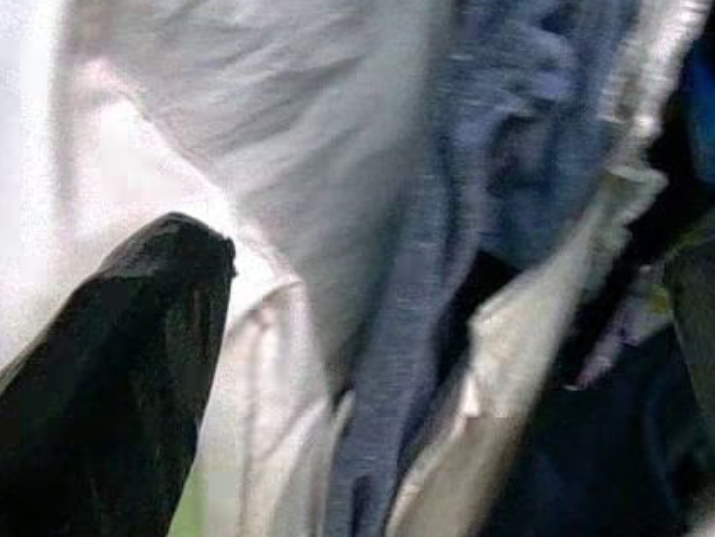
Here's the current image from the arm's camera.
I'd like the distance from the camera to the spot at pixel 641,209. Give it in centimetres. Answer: 22.9 cm
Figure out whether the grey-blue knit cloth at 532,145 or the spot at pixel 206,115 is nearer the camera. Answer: The grey-blue knit cloth at 532,145
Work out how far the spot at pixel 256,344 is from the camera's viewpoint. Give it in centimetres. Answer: 25.0 cm
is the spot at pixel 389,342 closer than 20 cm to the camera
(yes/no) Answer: No
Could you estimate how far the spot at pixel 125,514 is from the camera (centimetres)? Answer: 7.1 cm
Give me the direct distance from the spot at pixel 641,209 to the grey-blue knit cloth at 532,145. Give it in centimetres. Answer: 5.3 cm
